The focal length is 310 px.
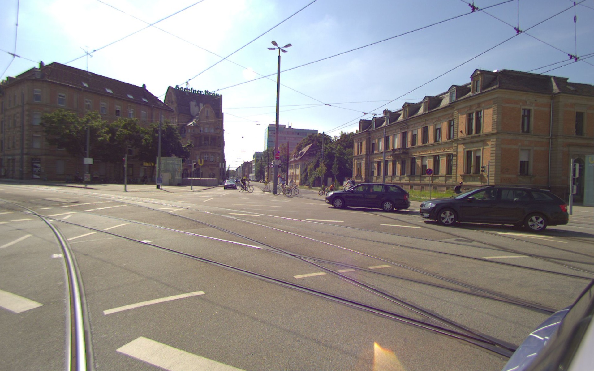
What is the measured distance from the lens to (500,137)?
101 ft

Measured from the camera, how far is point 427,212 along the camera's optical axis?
11.6m

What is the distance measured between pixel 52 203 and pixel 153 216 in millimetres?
7047

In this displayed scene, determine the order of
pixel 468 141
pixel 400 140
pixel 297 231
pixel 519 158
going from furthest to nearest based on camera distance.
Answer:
pixel 400 140, pixel 468 141, pixel 519 158, pixel 297 231

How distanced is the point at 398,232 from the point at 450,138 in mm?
34469

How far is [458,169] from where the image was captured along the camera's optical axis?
118 ft

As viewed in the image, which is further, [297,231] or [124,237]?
[297,231]

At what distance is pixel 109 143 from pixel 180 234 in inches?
2074

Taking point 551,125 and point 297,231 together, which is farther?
point 551,125

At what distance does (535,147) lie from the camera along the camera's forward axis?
3171 centimetres

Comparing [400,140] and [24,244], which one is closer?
[24,244]

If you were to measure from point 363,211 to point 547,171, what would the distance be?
29.1 m

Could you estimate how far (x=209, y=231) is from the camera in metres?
8.32

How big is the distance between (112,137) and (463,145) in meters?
54.2

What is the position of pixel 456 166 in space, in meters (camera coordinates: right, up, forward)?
(19.29, 1.78, 36.23)

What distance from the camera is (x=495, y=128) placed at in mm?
31118

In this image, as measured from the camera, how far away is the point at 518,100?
102 feet

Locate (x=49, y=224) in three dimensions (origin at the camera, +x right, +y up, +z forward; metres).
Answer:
(-7.16, -1.20, 9.03)

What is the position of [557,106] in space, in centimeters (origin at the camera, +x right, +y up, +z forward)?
(2748, 755, 3196)

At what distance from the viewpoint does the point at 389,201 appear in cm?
1558

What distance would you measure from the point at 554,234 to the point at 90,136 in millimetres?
52931

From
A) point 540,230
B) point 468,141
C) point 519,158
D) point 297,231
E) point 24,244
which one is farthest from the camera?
point 468,141

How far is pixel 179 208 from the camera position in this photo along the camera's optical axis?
45.3 ft
